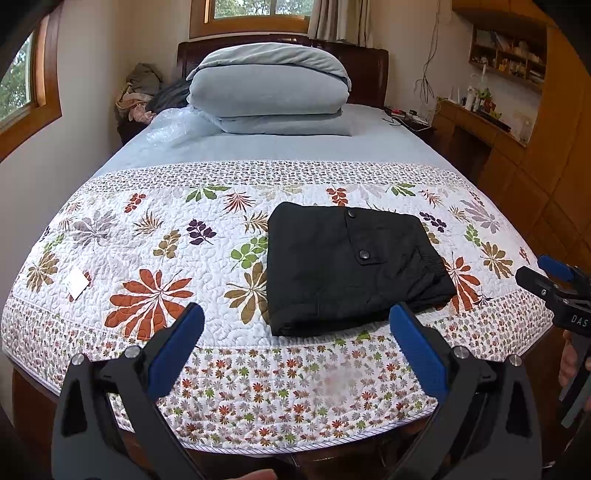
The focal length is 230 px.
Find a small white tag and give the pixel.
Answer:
(77, 283)

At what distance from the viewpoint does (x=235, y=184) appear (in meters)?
0.656

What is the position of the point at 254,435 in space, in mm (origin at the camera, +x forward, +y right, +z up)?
(216, -56, -257)

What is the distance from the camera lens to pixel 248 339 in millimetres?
313

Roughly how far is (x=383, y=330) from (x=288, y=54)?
3.751 feet

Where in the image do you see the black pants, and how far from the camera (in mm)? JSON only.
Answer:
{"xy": [351, 266], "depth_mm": 358}

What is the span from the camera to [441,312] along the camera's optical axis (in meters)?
0.354

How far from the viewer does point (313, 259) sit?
0.362 m

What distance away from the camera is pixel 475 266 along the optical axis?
1.453 feet

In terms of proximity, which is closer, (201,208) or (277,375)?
(277,375)

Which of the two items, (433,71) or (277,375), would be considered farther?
(433,71)

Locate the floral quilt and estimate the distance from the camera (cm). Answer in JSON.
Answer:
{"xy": [148, 259], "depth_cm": 41.8}

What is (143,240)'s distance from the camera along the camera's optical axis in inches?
18.35

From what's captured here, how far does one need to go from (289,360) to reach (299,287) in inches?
4.31

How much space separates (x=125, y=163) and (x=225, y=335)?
990 mm

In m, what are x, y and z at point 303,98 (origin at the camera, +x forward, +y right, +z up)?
(0.867, 0.028, 0.641)

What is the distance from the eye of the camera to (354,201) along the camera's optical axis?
643mm

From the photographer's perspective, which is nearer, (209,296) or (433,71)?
(209,296)

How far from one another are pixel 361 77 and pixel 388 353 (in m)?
2.097

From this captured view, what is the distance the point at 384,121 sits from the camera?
4.602 feet
